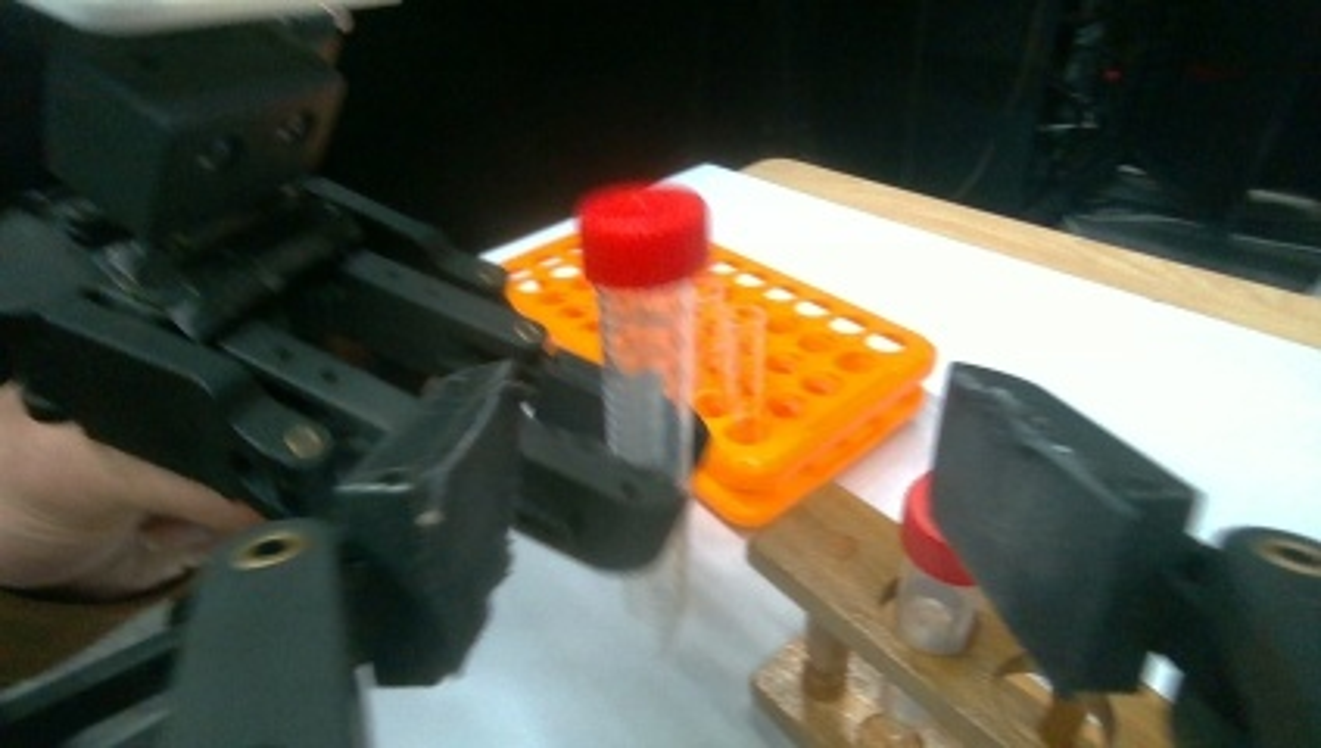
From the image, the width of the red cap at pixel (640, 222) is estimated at 1.9 centimetres.
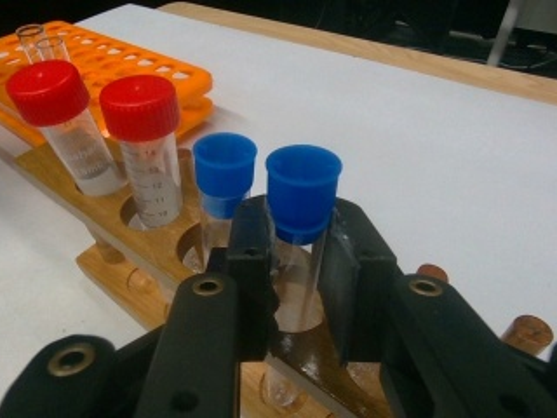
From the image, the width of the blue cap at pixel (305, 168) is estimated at 1.3 centimetres.
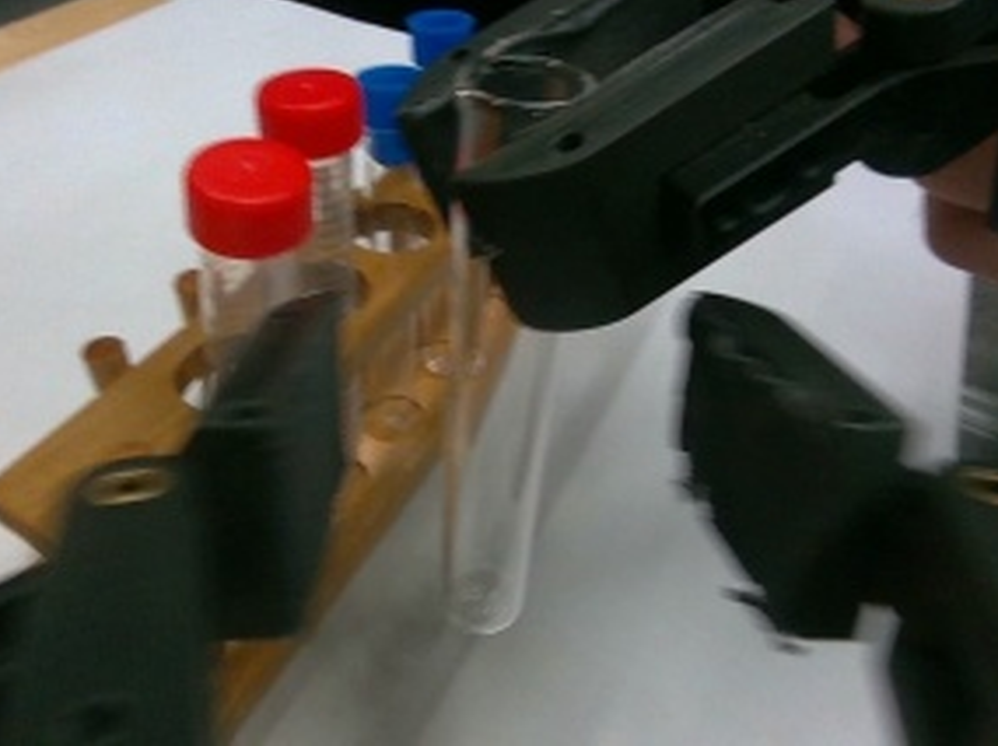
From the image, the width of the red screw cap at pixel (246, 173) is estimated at 1.9 centimetres.
